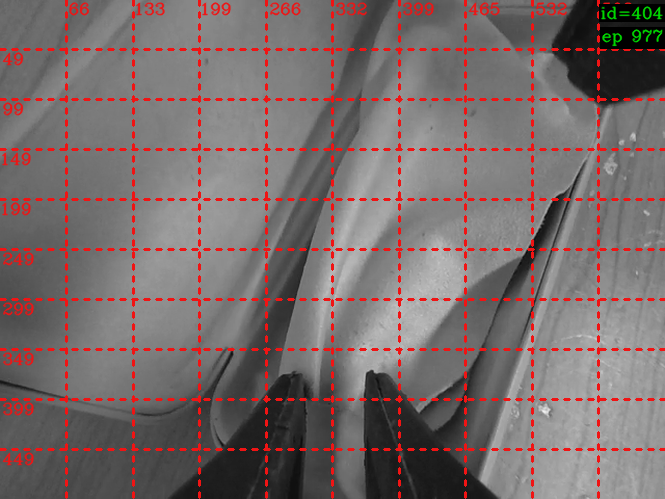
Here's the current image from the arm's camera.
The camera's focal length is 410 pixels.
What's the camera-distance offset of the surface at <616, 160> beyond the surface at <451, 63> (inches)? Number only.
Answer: 0.9
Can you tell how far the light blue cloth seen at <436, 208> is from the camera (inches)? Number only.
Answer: 4.5
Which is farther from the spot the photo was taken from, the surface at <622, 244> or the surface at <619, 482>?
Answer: surface at <622, 244>
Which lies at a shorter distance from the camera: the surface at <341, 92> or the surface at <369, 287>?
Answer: surface at <369, 287>
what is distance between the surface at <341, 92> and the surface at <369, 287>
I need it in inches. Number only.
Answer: 3.2
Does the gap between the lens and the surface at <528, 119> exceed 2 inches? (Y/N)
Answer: Y
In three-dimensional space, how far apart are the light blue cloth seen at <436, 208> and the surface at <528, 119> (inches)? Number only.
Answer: 1.5
